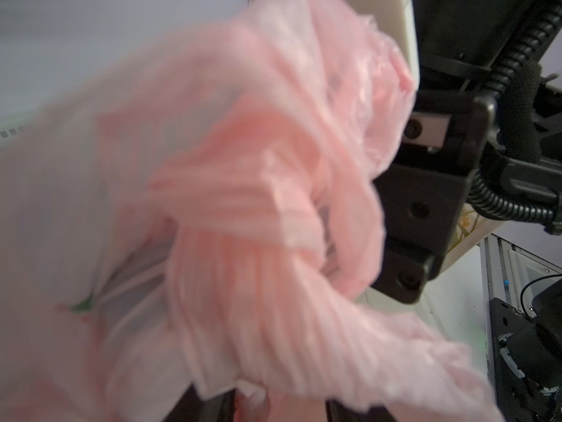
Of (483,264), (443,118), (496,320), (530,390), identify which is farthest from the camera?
(483,264)

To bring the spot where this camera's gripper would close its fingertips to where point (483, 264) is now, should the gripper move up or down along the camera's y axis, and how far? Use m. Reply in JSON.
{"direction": "down", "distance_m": 0.054}

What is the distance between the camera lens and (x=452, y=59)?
115mm

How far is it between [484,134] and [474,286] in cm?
50.5

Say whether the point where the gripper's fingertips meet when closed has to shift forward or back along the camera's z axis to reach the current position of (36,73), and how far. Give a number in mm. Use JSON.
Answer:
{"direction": "forward", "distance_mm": 260}

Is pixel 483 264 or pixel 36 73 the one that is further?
pixel 483 264

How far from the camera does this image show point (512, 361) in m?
0.334

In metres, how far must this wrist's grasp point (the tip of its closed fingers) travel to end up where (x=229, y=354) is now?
0.051

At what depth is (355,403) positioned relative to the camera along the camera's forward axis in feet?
0.197

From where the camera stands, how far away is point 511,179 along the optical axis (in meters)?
0.121

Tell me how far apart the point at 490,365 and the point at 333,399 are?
41.9 cm

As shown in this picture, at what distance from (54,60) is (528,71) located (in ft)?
1.819

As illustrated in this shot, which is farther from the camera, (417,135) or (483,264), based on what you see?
(483,264)

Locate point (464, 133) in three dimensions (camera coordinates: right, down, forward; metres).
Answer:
(0.055, -0.022, 0.071)

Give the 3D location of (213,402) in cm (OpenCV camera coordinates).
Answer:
(-1.8, 4.9, 6.6)

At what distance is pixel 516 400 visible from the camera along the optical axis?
0.308m

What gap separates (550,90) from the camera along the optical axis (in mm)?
141

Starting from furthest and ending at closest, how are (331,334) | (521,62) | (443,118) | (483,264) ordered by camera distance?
(483,264), (521,62), (443,118), (331,334)

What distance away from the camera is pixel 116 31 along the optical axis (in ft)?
1.350

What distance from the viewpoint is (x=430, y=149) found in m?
0.078

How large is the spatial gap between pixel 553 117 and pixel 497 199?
0.182 feet

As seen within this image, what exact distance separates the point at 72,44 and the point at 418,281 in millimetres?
548

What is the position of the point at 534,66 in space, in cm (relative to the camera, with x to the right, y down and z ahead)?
(11.7, -6.2, 10.7)

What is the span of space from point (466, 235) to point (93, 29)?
2.073ft

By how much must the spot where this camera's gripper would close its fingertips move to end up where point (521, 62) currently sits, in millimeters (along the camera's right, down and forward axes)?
(108, -112, 10)

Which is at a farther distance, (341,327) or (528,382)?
(528,382)

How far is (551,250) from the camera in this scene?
527 millimetres
